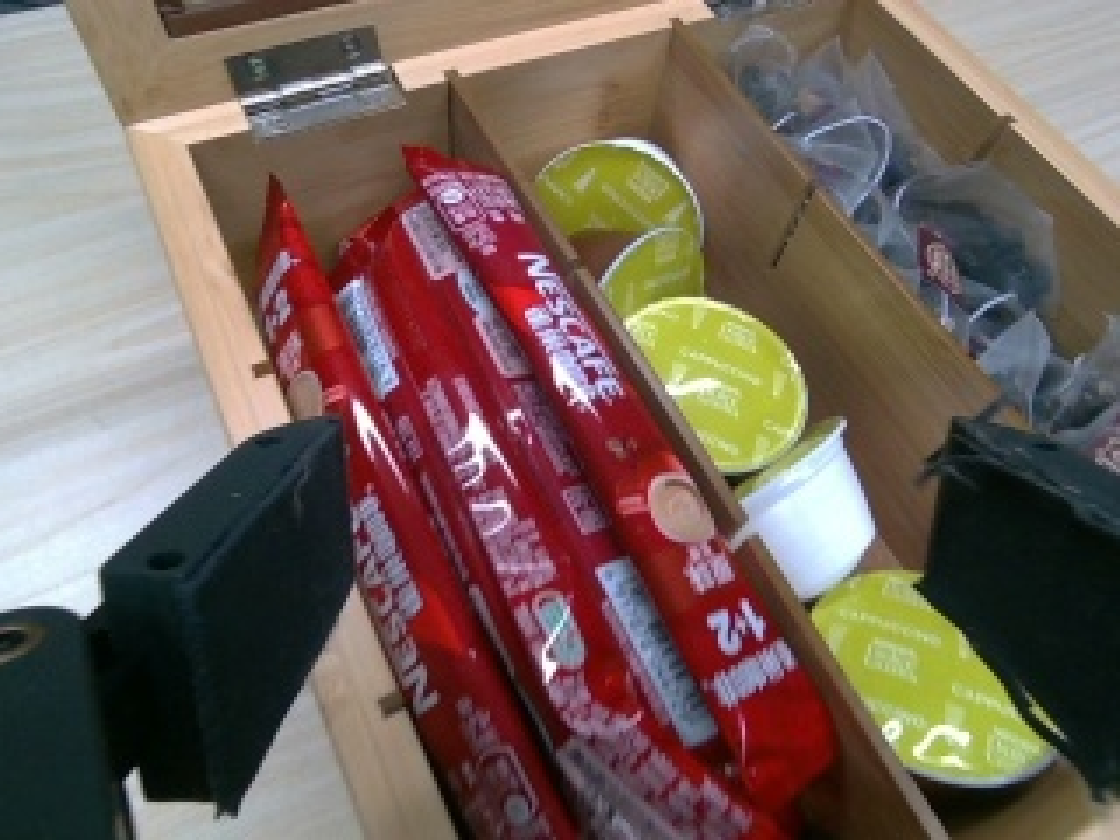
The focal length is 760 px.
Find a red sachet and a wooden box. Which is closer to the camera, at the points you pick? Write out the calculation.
Red sachet: at (768, 708), depth ≈ 12.5 cm
Wooden box: at (530, 78), depth ≈ 20.9 cm
Depths: 12.5 < 20.9
Closer: red sachet
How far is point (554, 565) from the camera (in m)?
0.132
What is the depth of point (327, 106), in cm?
19.2
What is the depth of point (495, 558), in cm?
13.1
